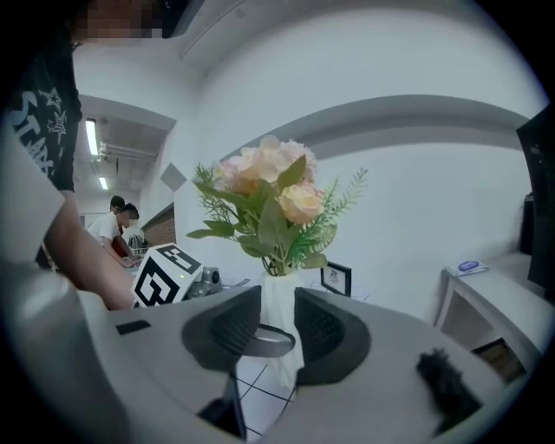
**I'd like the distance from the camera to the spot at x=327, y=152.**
565 millimeters.

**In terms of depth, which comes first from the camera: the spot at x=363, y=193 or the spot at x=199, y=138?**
The spot at x=363, y=193.

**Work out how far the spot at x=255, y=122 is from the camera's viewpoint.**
587 millimeters.

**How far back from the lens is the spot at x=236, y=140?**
657 millimeters.

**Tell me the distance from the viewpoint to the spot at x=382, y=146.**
438 millimeters.

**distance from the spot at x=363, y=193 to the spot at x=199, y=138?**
1280 millimeters.

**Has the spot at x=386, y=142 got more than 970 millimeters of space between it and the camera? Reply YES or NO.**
NO.

